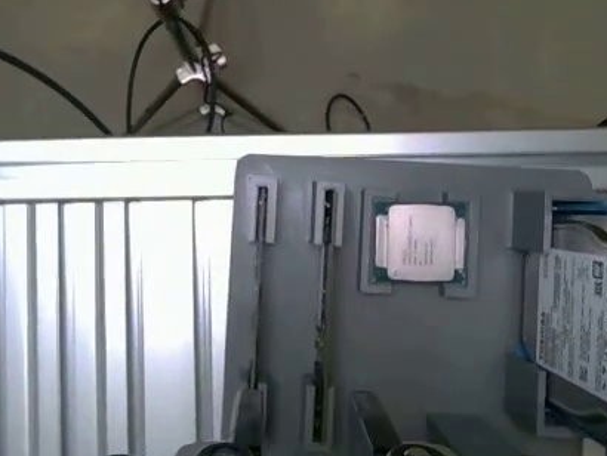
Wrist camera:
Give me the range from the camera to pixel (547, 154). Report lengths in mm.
357 mm or so.
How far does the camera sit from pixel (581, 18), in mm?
Estimated at 1247 mm.
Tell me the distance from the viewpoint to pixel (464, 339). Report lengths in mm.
Depth: 346 mm.
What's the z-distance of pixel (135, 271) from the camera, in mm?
Approximately 339 mm.
